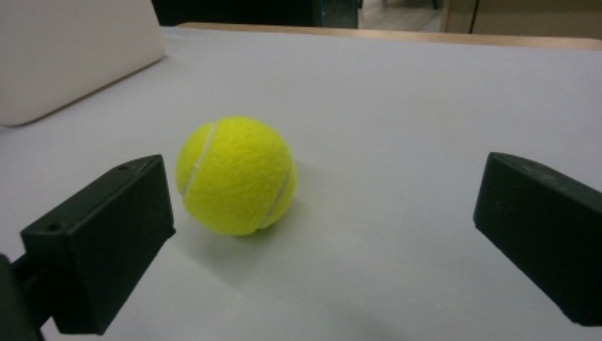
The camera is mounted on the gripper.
Between the surface at [334, 138] and the surface at [188, 166], the one closer to the camera is the surface at [188, 166].
Between the surface at [242, 91] and the surface at [111, 179], the one closer to the camera is the surface at [111, 179].
Between the surface at [480, 27] and the surface at [510, 93], the one closer to the camera is the surface at [510, 93].
Judging by eye, the surface at [129, 301] is 0.161 m from the camera.
distance from the surface at [510, 93] to the surface at [334, 138] is roughly 0.157 m
The straight-line distance between the surface at [480, 27] and the surface at [188, 166] is 1.073 m.
